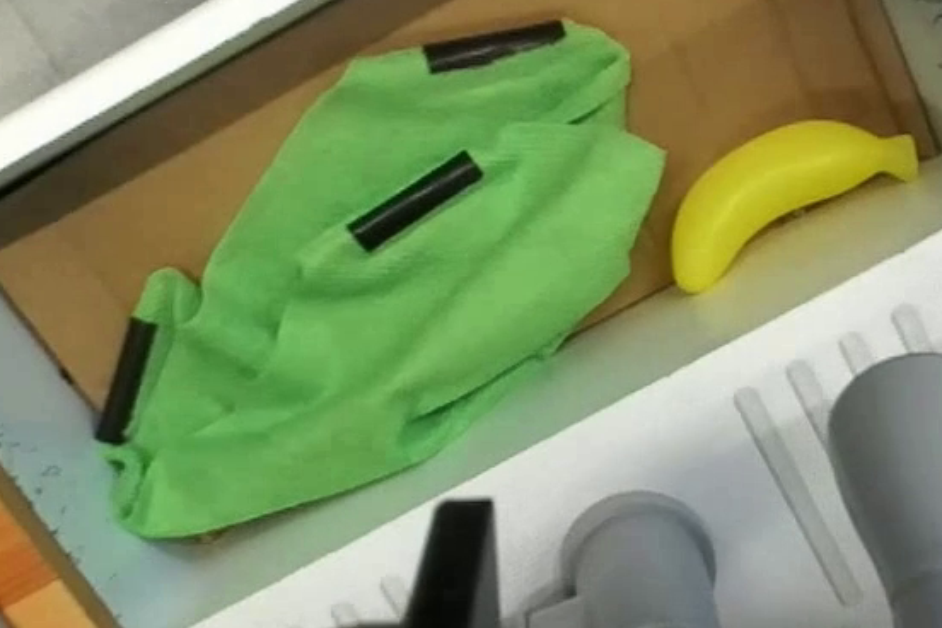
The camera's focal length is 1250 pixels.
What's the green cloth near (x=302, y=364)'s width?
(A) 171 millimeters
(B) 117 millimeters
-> (B) 117 millimeters
